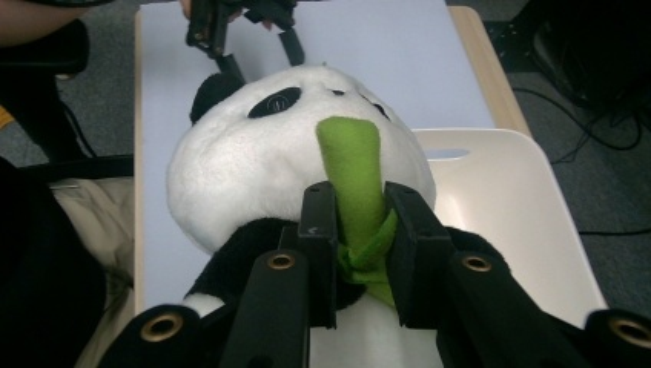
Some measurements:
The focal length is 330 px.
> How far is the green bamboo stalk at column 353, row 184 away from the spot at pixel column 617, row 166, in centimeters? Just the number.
177.4
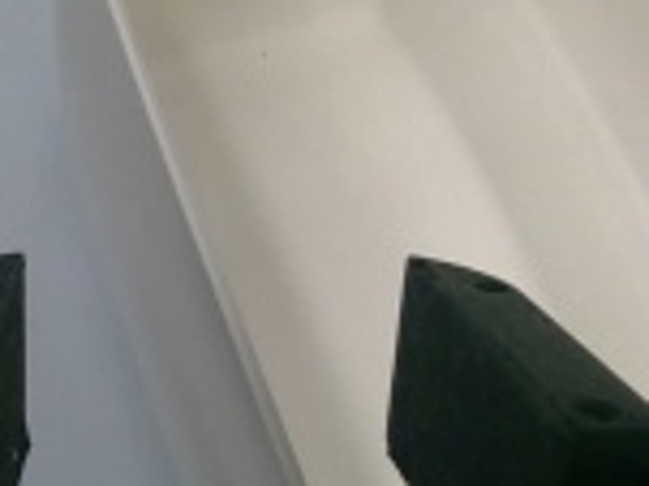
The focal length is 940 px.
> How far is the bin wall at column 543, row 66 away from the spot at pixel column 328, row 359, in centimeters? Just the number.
11.8
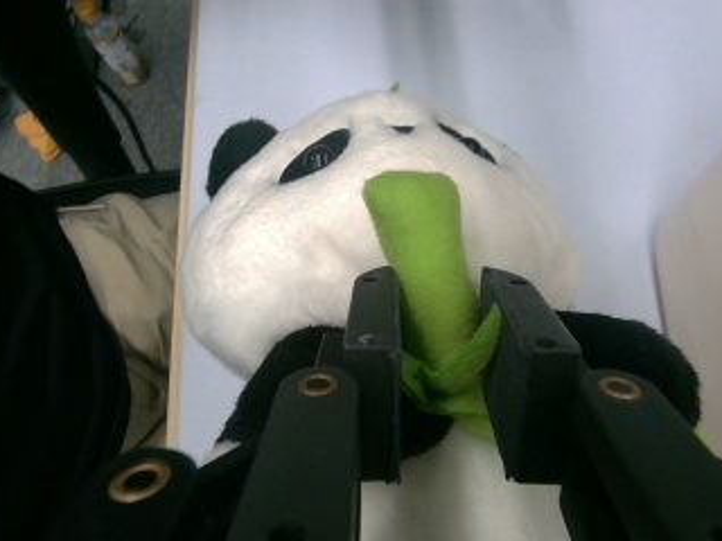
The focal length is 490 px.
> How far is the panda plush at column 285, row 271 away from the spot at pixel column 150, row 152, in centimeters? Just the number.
112.5
